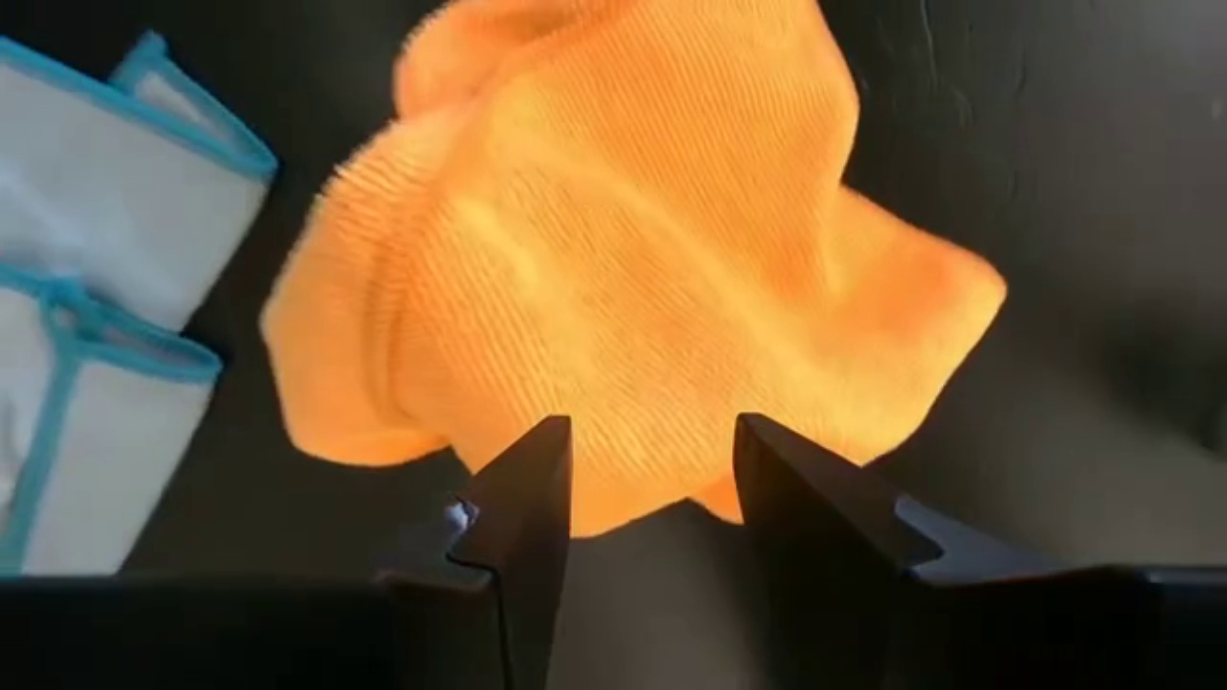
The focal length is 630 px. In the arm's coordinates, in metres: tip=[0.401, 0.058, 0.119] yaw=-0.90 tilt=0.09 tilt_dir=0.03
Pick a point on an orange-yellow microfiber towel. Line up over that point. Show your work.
Orange-yellow microfiber towel: pixel (614, 250)
Spot straight below the gripper: (639, 359)
Offset right in the image ≈ -0.007 m
Offset up in the image ≈ 0.026 m
Image right, in the arm's axes = (cos(yaw), sin(yaw)) = (cos(-0.90), sin(-0.90)) = (0.622, -0.783)
Image up, in the arm's axes = (-sin(yaw), cos(yaw)) = (0.783, 0.622)
Move = offset right × image right + offset up × image up = -0.007 × (0.622, -0.783) + 0.026 × (0.783, 0.622) = (0.016, 0.022) m
New position = tip + move = (0.401, 0.058) + (0.016, 0.022) = (0.417, 0.080) m
Distance to move = √(0.016² + 0.022²) = 0.027 m
Lined up to begin with (within 0.02 m)? 0.027 ≥ 0.02, so no
